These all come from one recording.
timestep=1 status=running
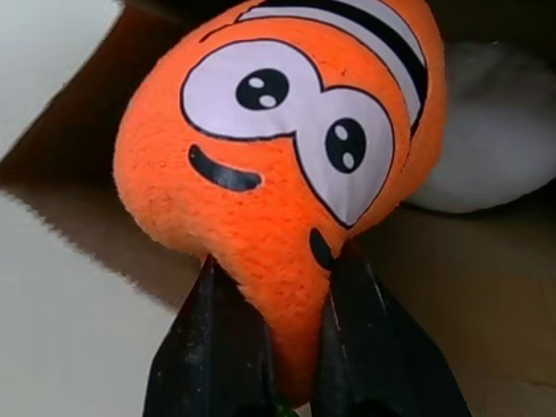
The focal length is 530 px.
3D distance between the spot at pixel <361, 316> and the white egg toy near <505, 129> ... 14.0 centimetres
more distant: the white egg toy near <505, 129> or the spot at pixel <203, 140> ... the white egg toy near <505, 129>
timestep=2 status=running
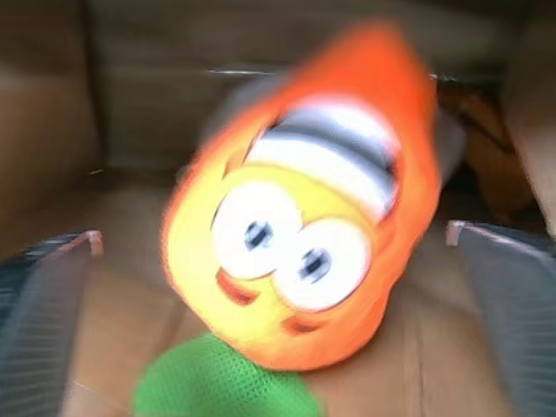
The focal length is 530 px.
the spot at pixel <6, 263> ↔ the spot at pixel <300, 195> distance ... 7.3 centimetres
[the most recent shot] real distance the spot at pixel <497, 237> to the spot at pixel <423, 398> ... 5.8 centimetres
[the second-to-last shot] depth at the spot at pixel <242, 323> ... 6.6 centimetres
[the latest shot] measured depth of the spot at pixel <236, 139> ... 14.8 centimetres
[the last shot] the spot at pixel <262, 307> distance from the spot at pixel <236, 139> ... 4.8 centimetres
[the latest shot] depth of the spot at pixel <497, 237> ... 9.6 centimetres
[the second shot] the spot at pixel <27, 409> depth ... 6.8 centimetres
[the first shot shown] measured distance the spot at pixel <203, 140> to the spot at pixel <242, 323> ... 2.7 centimetres
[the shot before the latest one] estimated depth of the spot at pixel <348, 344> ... 6.5 centimetres
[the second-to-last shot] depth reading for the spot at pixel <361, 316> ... 6.7 centimetres
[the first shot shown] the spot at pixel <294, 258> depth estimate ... 7.0 centimetres
